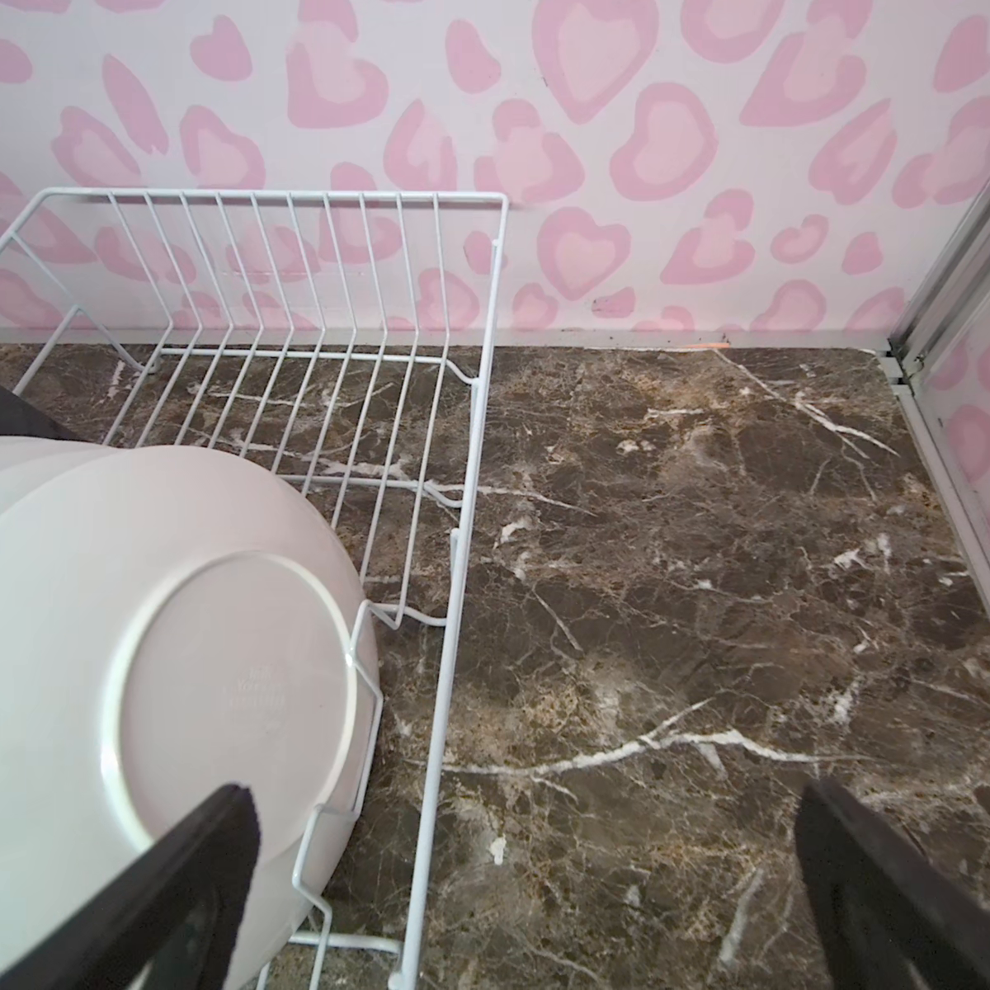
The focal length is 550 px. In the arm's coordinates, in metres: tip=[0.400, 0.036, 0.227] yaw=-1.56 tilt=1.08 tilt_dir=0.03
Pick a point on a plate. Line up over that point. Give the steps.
Plate: pixel (13, 809)
Going straight down, the gripper lands at: (537, 880)
Gap right in the image ≈ -0.141 m
Gap up in the image ≈ 0.007 m
Image right, in the arm's axes = (cos(yaw), sin(yaw)) = (cos(-1.56), sin(-1.56)) = (0.011, -1.000)
Image up, in the arm's axes = (-sin(yaw), cos(yaw)) = (1.000, 0.011)
Move = gap right × image right + gap up × image up = -0.141 × (0.011, -1.000) + 0.007 × (1.000, 0.011) = (0.005, 0.141) m
Target = tip + move = (0.400, 0.036) + (0.005, 0.141) = (0.405, 0.177) m
Length of the move = √(0.005² + 0.141²) = 0.141 m
Lined up already (within 0.02 m)? 0.141 ≥ 0.02, so no
